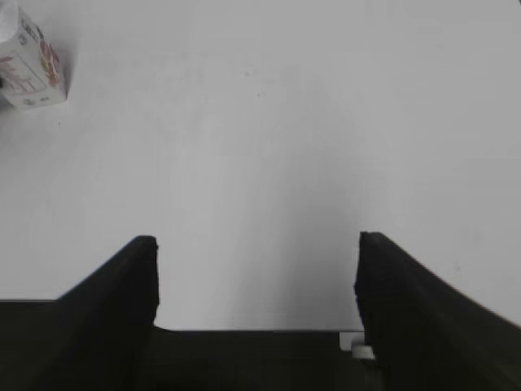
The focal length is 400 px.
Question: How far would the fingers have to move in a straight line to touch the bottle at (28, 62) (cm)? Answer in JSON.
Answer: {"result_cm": 35.2}

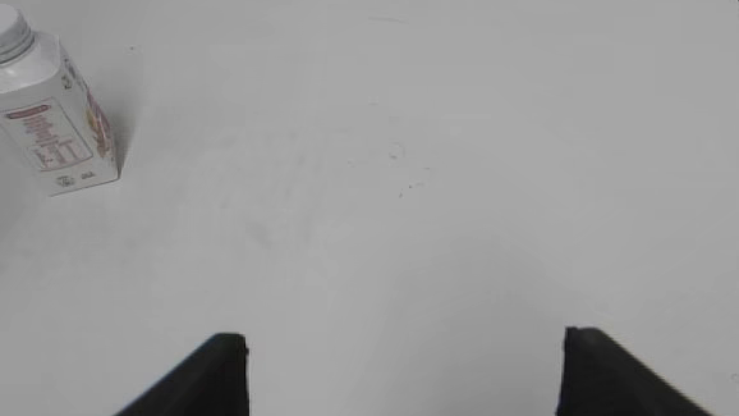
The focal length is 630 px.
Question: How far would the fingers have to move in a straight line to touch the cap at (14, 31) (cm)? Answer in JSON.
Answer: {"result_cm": 37.0}

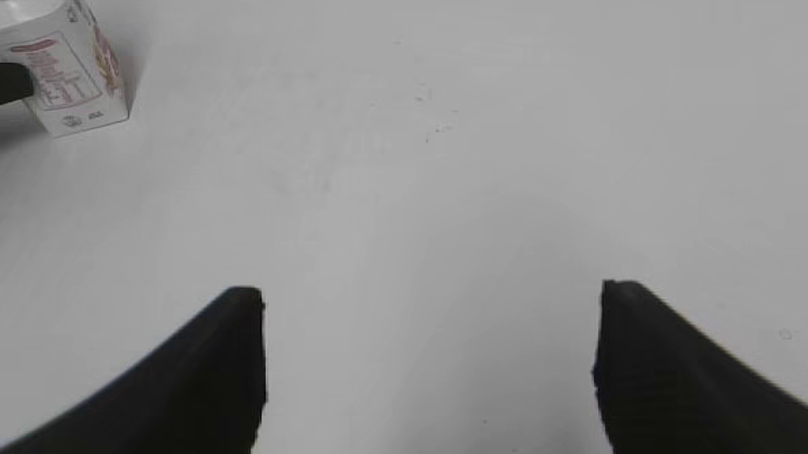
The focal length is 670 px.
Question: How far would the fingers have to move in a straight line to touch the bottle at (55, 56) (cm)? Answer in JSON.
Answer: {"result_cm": 36.6}

